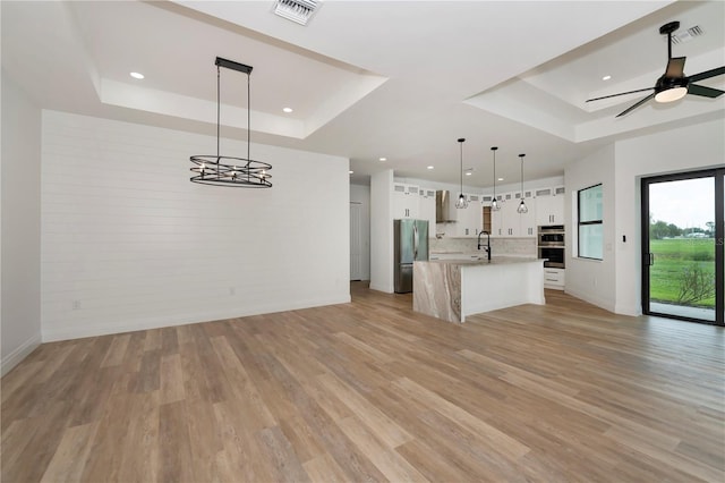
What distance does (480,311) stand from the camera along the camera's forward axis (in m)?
5.26

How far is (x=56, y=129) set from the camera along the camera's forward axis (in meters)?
3.92

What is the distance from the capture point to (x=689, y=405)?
2316 millimetres

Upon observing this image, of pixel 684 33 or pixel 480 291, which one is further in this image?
pixel 480 291

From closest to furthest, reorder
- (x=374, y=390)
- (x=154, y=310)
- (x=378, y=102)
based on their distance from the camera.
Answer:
(x=374, y=390) < (x=378, y=102) < (x=154, y=310)

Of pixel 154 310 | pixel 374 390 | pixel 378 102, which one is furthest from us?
pixel 154 310

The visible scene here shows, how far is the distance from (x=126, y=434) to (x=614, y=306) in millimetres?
6889

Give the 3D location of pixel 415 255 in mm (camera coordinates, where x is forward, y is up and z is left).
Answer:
(7344, -350, -1302)

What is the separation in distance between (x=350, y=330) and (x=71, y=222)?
13.3 feet

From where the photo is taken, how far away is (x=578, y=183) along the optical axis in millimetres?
6566

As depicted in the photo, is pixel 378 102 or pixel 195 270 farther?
pixel 195 270

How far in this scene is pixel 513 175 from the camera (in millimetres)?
7742

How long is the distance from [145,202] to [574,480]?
18.2 ft

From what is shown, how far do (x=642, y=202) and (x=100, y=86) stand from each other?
832 centimetres

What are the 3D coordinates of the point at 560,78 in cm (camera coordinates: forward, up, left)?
(384, 210, -256)

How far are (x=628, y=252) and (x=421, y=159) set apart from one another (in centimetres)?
401

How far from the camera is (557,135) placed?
4.87m

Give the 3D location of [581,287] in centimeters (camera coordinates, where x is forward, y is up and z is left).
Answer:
(643, -99, -475)

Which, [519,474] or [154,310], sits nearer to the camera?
[519,474]

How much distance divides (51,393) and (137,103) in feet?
11.1

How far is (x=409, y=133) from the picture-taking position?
4719mm

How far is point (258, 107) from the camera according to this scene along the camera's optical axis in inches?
178

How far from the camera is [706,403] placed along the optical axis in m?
2.35
